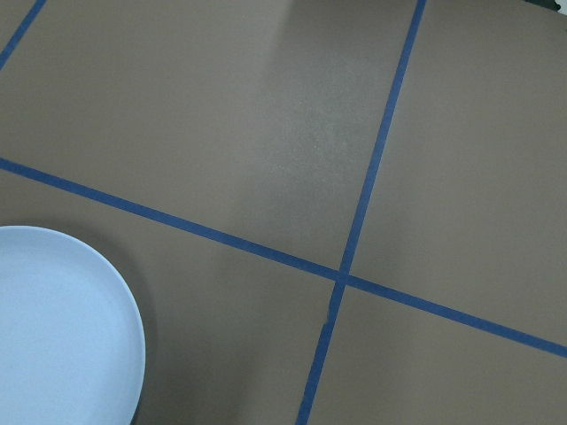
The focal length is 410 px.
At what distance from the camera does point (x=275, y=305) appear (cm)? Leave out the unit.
37
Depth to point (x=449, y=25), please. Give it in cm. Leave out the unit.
48
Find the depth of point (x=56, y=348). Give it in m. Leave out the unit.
0.35
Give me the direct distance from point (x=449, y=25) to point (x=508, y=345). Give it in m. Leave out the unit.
0.36
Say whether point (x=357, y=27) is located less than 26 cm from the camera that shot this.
no
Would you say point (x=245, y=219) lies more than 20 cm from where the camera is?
yes
